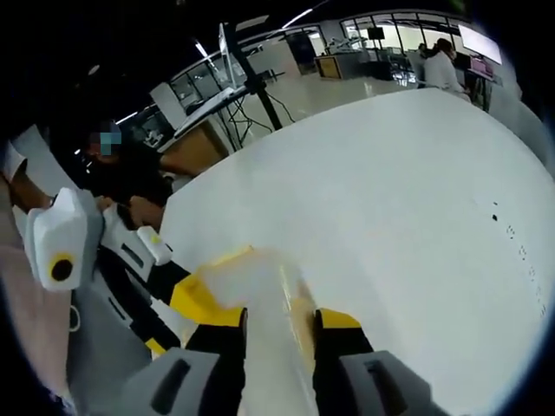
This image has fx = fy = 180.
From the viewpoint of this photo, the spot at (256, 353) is 6in away.
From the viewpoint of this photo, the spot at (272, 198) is 12in away.
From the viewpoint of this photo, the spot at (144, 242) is 4in away.
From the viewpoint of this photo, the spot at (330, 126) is 15in away.
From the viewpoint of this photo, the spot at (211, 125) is 69in away.
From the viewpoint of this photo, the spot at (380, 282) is 7in away.
